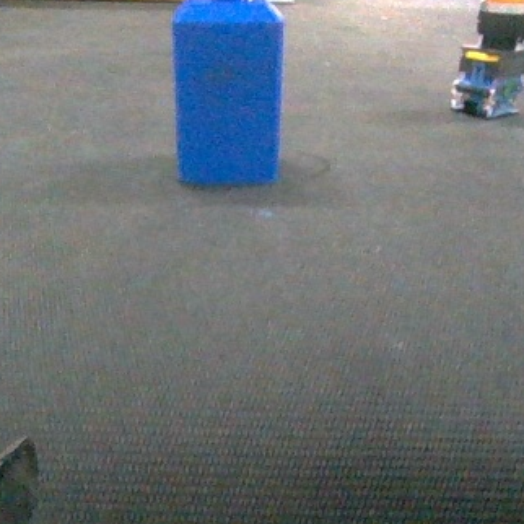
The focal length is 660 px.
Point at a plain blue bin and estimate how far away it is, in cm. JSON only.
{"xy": [227, 33], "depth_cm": 27.1}
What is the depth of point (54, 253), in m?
0.24
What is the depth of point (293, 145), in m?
0.36
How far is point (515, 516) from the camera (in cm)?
16.4
